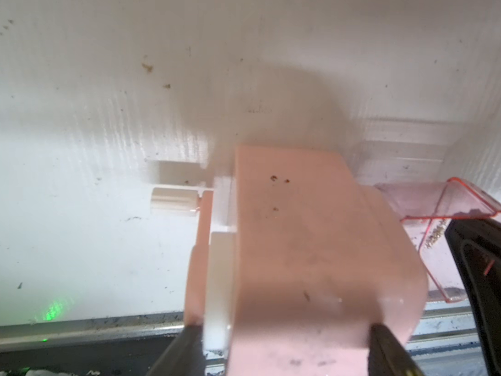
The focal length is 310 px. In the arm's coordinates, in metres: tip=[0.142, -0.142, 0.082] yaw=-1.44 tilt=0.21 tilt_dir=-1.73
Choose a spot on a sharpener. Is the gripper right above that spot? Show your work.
Sharpener: at (304, 256)
Going straight down, the gripper lands at: (285, 341)
Offset right in the image ≈ 0.007 m
Offset up in the image ≈ 0.025 m
Image right, in the arm's axes = (cos(yaw), sin(yaw)) = (cos(-1.44), sin(-1.44)) = (0.130, -0.991)
Image up, in the arm's axes = (-sin(yaw), cos(yaw)) = (0.991, 0.130)
Move = offset right × image right + offset up × image up = 0.007 × (0.130, -0.991) + 0.025 × (0.991, 0.130) = (0.026, -0.004) m
Goal = tip + move = (0.142, -0.142) + (0.026, -0.004) = (0.168, -0.146) m
Length of the move = √(0.026² + (-0.004)²) = 0.026 m
Lined up (within 0.02 m)? 0.026 ≥ 0.02, so no
